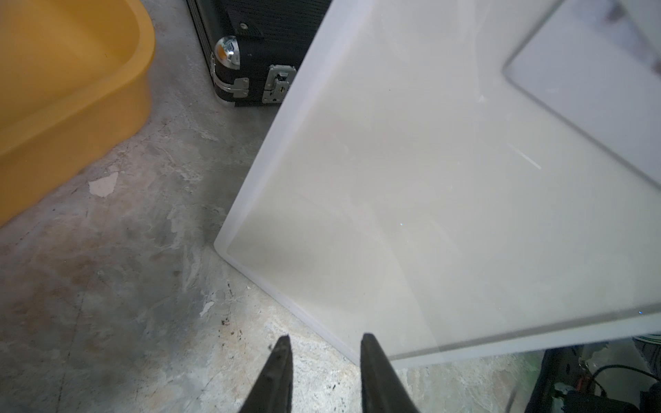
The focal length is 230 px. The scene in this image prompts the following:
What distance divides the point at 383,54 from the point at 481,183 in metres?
0.057

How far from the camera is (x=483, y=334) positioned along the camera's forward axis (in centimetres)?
12.3

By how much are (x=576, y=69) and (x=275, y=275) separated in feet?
0.569

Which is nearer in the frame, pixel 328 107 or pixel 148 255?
pixel 328 107

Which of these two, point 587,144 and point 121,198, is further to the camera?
point 121,198

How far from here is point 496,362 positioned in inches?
10.82

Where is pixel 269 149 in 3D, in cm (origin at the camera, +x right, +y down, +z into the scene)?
(-2.8, -2.8, 11.5)

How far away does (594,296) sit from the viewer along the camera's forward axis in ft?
0.286

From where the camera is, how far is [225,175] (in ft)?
0.690

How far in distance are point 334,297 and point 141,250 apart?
5.61 inches

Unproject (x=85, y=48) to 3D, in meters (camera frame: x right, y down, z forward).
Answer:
(-0.198, -0.125, 0.190)

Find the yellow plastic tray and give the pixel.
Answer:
(64, 89)

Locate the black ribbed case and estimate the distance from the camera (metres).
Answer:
(257, 46), 0.189 metres

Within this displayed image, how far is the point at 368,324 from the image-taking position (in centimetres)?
15.9

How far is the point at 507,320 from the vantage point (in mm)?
112

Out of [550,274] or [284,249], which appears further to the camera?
[284,249]

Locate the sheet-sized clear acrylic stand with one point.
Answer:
[429,196]

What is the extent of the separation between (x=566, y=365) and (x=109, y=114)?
21.42 inches

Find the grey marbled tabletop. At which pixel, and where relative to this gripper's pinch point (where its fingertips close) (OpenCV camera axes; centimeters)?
(124, 304), offset (-13.5, 0.8, 5.9)

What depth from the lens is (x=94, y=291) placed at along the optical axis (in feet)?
0.494

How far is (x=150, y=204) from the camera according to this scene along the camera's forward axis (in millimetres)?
179
